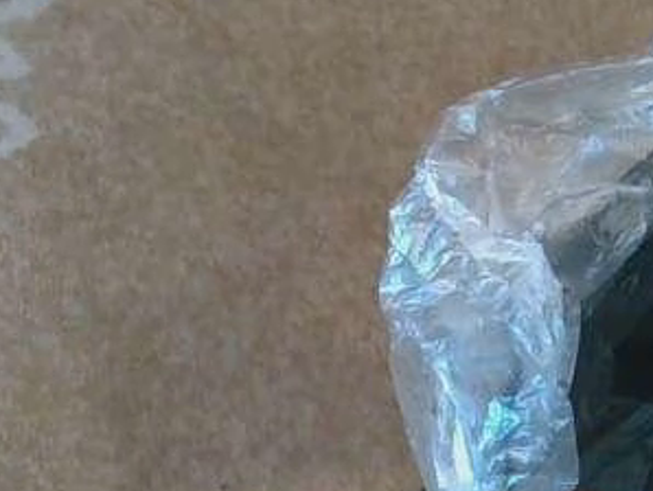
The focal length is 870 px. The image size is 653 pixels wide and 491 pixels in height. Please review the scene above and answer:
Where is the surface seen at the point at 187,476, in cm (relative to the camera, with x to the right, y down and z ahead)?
(-6.9, 11.6, 43.0)

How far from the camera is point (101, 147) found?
0.508 meters

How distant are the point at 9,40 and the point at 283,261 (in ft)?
0.685

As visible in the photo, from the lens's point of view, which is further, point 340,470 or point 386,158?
point 386,158

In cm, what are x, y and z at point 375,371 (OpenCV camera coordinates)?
(2.7, 6.9, 47.1)

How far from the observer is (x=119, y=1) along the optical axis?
55.7 cm

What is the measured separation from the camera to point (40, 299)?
1.516 feet

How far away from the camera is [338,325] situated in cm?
47.9

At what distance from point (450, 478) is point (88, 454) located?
0.301 metres

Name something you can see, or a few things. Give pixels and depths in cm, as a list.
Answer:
- plastic liner [577,215]: 17.0 cm

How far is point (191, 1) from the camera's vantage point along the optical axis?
56.5 centimetres

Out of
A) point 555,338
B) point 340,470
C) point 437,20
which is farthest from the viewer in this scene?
point 437,20

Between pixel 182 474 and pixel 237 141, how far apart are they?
199 mm

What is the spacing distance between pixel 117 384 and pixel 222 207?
0.118 meters

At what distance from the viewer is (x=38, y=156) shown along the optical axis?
1.638 ft

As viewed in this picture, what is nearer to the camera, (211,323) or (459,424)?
(459,424)

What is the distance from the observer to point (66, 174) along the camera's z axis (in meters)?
0.497

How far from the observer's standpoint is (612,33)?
2.001ft
